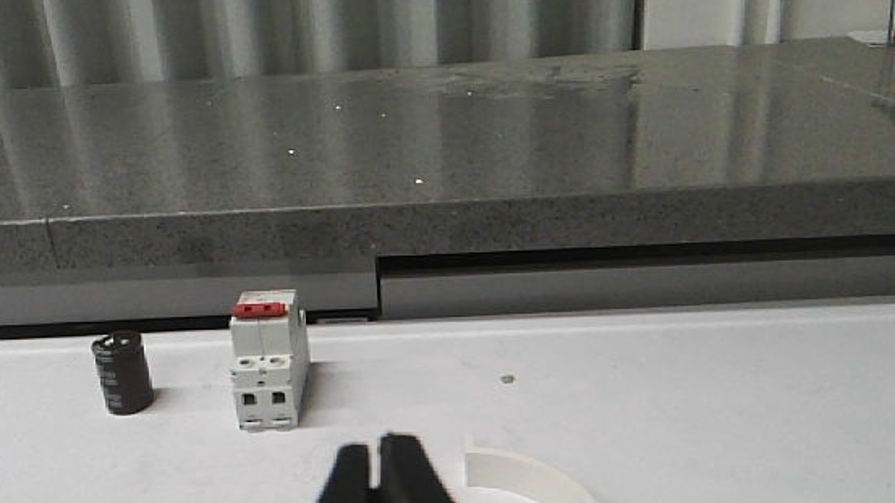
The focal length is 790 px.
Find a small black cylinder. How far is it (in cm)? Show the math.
Position in the image: (120, 358)
Edge pixels: (114, 332), (132, 412)
Apparent span = √((132 − 114)² + (412 − 332)²) = 82 px
Actual span ≈ 5.2 cm
Depth = focal length × actual span ÷ apparent span = 790 × 5.2 ÷ 82 = 50.1 cm
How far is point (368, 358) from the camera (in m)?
0.549
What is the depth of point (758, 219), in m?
0.546
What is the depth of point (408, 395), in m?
0.503
